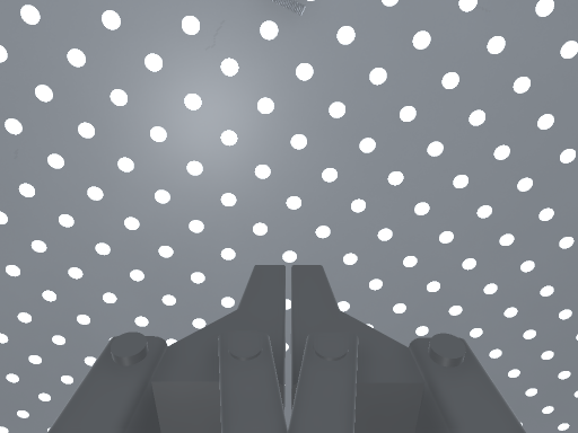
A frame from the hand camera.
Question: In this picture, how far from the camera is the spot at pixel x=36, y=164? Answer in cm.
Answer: 20.6 cm

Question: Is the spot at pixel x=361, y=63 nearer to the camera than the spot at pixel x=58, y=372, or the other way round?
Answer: the spot at pixel x=361, y=63

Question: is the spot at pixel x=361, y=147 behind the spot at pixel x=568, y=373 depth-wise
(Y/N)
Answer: N

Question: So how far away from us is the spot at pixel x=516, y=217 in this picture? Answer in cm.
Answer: 22.4 cm

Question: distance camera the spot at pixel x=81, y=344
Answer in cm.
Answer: 25.5 cm

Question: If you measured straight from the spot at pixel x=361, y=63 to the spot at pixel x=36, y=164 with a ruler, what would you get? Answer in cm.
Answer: 13.6 cm

